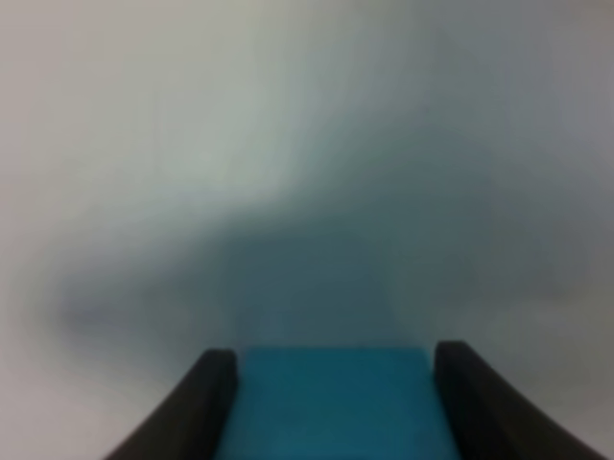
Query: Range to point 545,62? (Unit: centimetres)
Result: 12.4 centimetres
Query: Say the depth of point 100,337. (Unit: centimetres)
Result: 14.7 centimetres
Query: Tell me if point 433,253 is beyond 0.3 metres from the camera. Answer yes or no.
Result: no
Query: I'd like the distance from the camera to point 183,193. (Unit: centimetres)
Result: 13.6 centimetres
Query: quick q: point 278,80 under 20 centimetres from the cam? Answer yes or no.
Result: yes
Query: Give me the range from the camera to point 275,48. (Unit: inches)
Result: 4.9 inches
